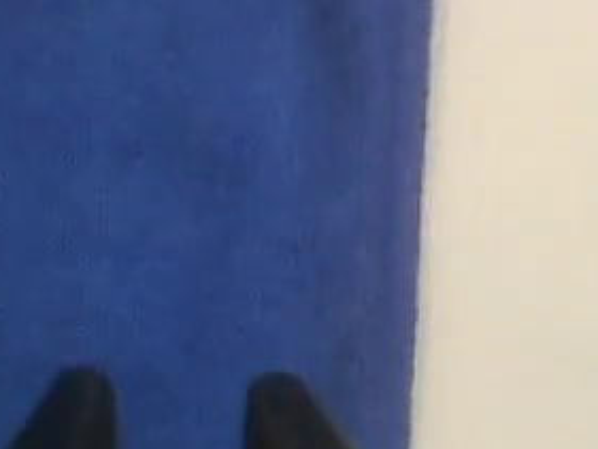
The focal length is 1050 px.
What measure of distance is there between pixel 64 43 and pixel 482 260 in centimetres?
7.5

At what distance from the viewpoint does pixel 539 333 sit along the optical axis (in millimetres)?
171

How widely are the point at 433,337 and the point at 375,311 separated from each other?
0.40 inches

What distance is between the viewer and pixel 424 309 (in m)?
0.172

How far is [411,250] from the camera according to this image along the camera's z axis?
0.170 metres

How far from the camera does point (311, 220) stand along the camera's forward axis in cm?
16.8

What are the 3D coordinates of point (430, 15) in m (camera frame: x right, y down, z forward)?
(0.021, -0.033, 0.168)

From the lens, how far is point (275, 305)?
0.558 ft

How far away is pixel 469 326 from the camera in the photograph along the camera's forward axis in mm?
172

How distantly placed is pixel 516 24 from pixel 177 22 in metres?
0.053

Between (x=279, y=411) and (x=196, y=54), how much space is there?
0.078 m

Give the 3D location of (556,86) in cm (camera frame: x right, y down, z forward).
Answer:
(3.9, -2.2, 16.8)

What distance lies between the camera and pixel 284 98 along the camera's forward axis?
0.546 ft

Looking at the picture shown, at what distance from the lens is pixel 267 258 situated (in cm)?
16.9

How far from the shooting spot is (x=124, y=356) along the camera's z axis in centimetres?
17.2

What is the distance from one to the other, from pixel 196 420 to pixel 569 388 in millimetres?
59

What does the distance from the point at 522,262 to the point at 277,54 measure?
0.165 ft

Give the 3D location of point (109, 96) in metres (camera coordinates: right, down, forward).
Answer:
(-0.031, -0.021, 0.168)
